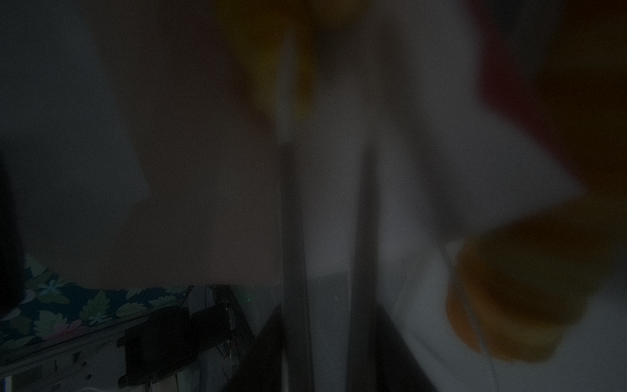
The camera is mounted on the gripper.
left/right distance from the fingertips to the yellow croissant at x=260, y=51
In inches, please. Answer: left 1.6
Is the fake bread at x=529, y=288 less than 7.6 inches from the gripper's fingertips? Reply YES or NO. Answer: YES
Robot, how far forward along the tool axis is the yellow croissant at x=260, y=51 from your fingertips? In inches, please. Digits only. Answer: 4.0
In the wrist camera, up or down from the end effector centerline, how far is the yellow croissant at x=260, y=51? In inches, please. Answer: up 3.9
